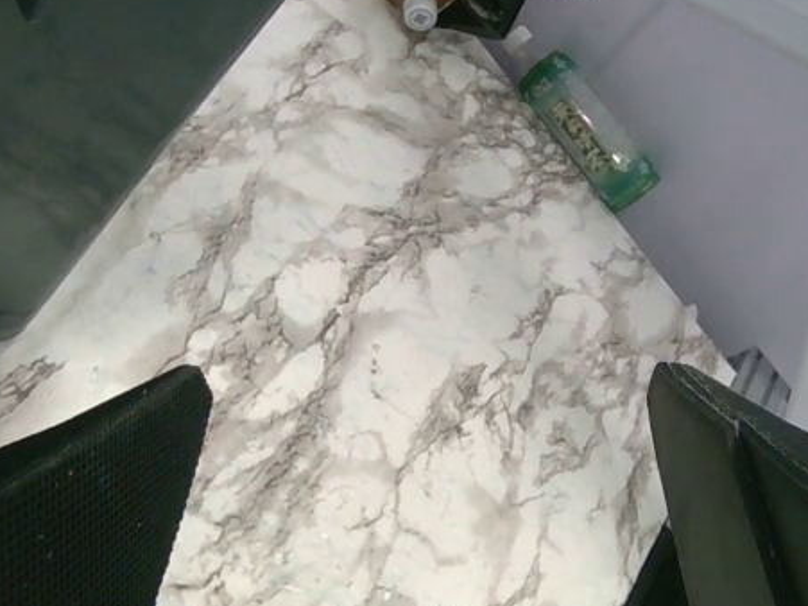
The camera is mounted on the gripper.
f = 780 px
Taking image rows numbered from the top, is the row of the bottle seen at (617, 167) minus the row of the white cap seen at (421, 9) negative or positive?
Positive.
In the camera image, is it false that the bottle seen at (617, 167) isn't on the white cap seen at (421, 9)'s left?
No.
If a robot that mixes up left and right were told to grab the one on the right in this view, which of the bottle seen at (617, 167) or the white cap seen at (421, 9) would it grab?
The white cap.
